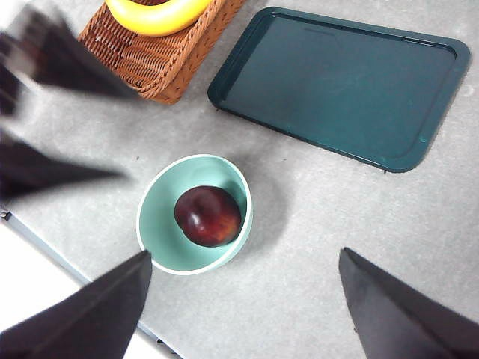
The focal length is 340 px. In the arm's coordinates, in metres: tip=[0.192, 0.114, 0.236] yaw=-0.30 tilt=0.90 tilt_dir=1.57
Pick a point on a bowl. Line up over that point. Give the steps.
Bowl: pixel (162, 239)
Spot straight below the gripper: (328, 316)
Offset right in the picture ≈ -0.147 m
Offset up in the picture ≈ 0.069 m
Picture right, in the arm's axes = (cos(yaw), sin(yaw)) = (cos(-0.30), sin(-0.30)) = (0.955, -0.296)
Picture up, in the arm's axes = (-sin(yaw), cos(yaw)) = (0.296, 0.955)
Move = offset right × picture right + offset up × picture up = -0.147 × (0.955, -0.296) + 0.069 × (0.296, 0.955) = (-0.120, 0.109) m
Target = tip + move = (0.192, 0.114) + (-0.120, 0.109) = (0.072, 0.223) m
Distance to move = √((-0.120)² + 0.109²) = 0.162 m
Lined up before the move (within 0.02 m)? 0.162 ≥ 0.02, so no
